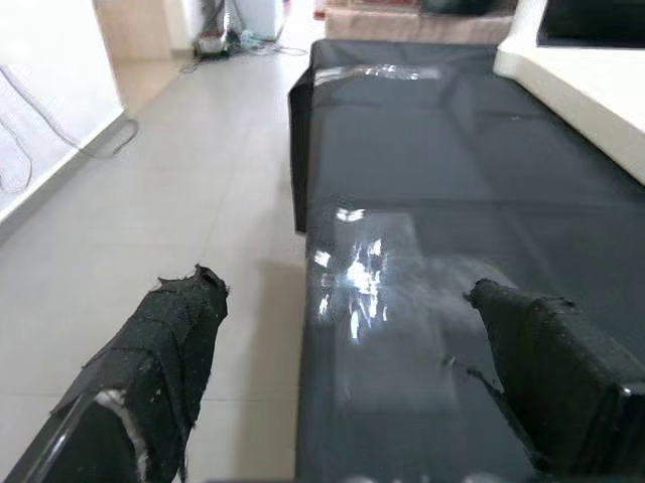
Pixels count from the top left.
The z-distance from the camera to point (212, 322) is 0.091 meters.
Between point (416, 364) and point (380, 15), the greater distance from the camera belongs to point (380, 15).
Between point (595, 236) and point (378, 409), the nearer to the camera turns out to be point (378, 409).
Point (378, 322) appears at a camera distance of 0.212 meters.
